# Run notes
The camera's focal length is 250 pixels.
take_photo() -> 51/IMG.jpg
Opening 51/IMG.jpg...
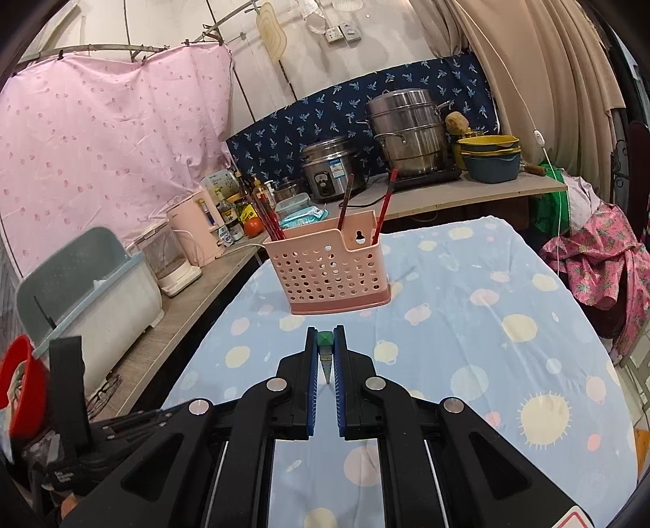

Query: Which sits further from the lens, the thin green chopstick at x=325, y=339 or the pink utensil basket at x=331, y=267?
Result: The pink utensil basket.
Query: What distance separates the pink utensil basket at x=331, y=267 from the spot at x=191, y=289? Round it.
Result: 48 centimeters.
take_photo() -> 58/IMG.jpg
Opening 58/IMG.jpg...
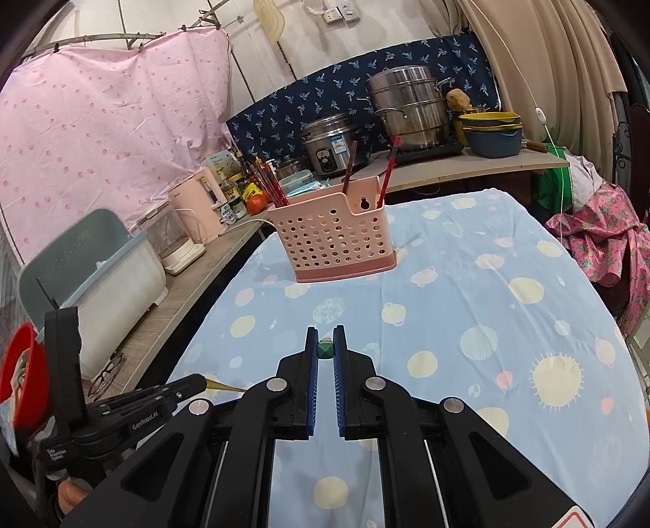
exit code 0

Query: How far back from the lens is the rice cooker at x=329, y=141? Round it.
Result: 92 centimeters.
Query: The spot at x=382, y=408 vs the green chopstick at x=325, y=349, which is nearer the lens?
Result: The spot at x=382, y=408.
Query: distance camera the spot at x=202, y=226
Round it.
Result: 79 centimeters.
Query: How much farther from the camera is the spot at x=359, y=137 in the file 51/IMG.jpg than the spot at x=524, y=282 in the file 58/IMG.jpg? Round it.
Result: 85 centimeters.
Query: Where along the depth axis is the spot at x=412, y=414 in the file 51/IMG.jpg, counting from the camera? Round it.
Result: 6 centimeters.
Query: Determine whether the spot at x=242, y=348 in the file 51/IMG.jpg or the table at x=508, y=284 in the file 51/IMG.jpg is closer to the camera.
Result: The table at x=508, y=284 in the file 51/IMG.jpg.
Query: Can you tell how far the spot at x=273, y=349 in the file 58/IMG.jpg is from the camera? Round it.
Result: 35 centimeters.
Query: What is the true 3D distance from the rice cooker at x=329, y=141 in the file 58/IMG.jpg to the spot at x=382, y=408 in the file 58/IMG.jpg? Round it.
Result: 102 centimeters.
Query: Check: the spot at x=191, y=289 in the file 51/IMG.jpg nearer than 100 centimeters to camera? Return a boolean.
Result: True
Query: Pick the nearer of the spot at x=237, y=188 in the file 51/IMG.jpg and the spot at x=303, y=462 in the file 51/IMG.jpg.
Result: The spot at x=303, y=462 in the file 51/IMG.jpg.
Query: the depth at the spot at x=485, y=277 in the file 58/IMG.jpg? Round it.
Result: 31 centimeters.
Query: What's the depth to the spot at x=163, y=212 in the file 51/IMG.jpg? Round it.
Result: 86 centimeters.
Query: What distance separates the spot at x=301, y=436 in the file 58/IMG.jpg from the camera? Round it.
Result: 7 centimeters.
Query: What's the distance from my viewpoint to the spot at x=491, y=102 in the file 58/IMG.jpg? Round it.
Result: 74 centimeters.
